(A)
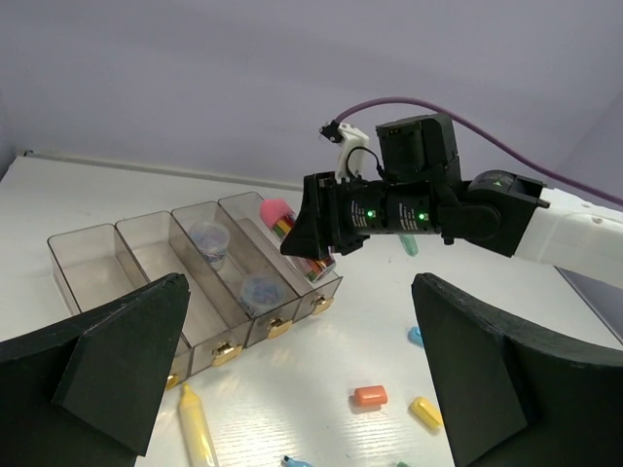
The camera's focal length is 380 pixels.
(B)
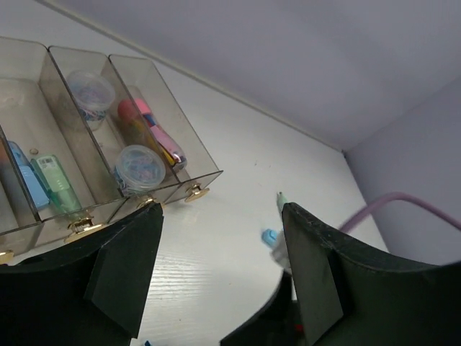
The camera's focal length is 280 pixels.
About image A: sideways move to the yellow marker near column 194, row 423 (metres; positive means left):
0.120
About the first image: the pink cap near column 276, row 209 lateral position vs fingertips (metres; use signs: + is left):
0.043
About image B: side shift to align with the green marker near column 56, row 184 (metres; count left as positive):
0.186
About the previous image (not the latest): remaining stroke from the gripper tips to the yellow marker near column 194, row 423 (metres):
0.019
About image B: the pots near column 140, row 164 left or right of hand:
left
